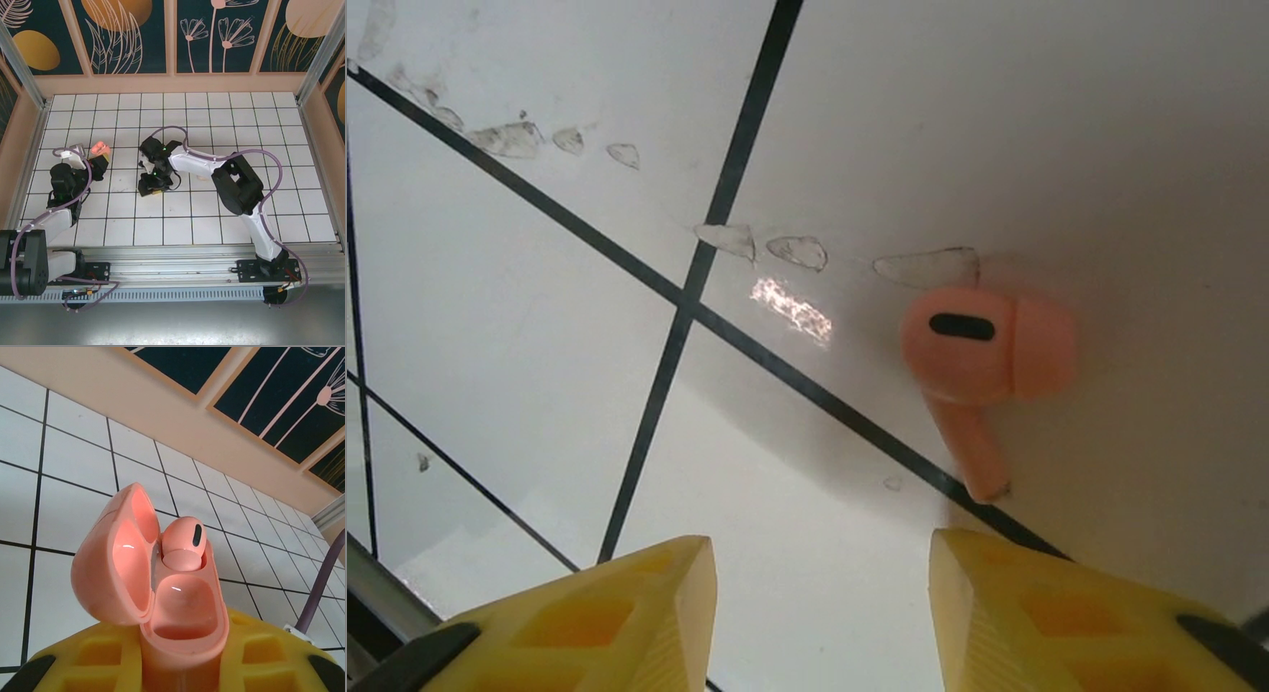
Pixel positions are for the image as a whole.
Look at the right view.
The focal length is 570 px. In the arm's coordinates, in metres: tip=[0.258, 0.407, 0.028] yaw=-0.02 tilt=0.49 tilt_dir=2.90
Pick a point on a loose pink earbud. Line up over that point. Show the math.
Loose pink earbud: pixel (988, 354)
Going straight down, the gripper lands at: (853, 514)
Gap right in the picture ≈ 0.023 m
Gap up in the picture ≈ 0.038 m
Picture right, in the arm's axes = (cos(yaw), sin(yaw)) = (cos(-0.02), sin(-0.02)) = (1.000, -0.020)
Picture up, in the arm's axes = (-sin(yaw), cos(yaw)) = (0.020, 1.000)
Move = gap right × picture right + gap up × picture up = 0.023 × (1.000, -0.020) + 0.038 × (0.020, 1.000) = (0.024, 0.038) m
New position = tip + move = (0.258, 0.407) + (0.024, 0.038) = (0.282, 0.445) m
Length of the move = √(0.024² + 0.038²) = 0.045 m
Lined up before the move (within 0.02 m)? 0.045 ≥ 0.02, so no
